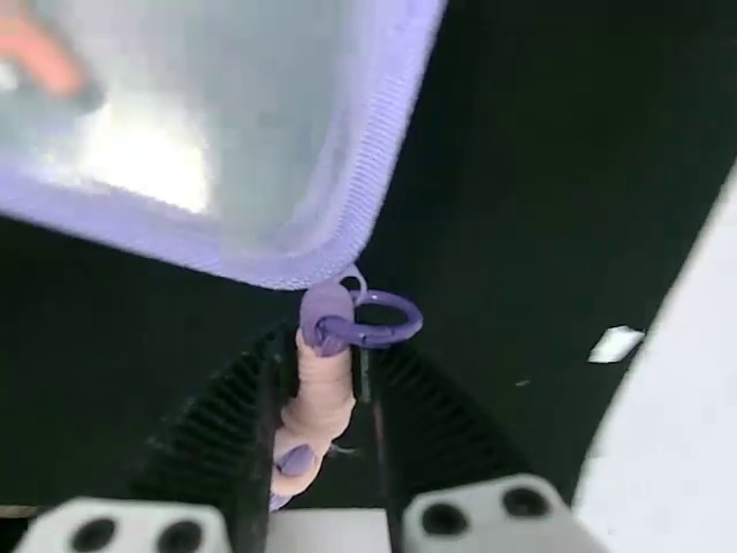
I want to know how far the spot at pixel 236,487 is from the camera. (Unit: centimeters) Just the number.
8.4
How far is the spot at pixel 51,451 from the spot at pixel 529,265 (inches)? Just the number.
8.8
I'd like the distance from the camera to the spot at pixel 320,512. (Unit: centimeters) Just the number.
27.7
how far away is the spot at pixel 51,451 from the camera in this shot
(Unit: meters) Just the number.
0.223
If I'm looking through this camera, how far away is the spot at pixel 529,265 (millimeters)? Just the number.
242
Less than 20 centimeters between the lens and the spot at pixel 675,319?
no
